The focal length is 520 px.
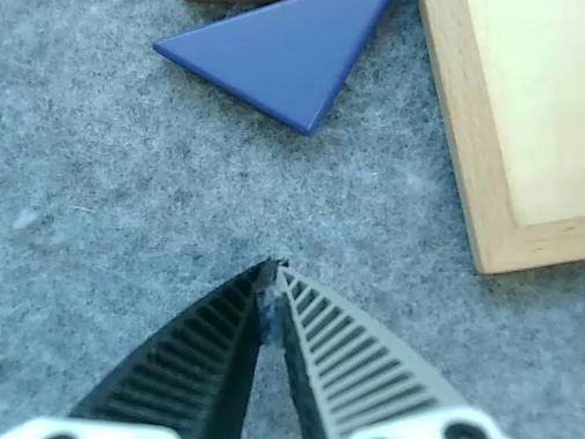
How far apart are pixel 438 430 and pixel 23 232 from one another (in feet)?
0.39

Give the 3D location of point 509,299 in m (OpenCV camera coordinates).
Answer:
(0.053, 0.019, 0.127)

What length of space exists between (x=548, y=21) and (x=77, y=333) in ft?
0.47

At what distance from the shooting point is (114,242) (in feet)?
0.46

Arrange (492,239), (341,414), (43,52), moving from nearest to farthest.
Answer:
(341,414) → (492,239) → (43,52)

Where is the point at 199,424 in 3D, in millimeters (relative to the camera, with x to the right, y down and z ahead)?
(-15, 32, 83)

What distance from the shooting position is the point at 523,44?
0.12 meters

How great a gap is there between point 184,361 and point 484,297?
7.4cm

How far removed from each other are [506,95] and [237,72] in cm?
6.5

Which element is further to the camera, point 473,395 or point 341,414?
point 473,395

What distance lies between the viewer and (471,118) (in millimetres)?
123

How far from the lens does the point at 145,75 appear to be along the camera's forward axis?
0.14 meters

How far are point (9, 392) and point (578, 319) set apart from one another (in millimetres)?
146

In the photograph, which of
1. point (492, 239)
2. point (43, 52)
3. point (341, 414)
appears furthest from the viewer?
point (43, 52)

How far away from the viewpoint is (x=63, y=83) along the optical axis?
0.465 feet

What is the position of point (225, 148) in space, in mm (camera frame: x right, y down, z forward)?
(-18, -19, 136)

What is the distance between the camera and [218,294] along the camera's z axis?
11.5cm

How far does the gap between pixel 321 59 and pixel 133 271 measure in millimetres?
73

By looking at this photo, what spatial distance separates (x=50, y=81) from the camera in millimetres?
142

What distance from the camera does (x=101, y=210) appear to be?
0.14m

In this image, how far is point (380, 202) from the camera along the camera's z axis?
0.13 metres

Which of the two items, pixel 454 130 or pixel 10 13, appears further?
pixel 10 13
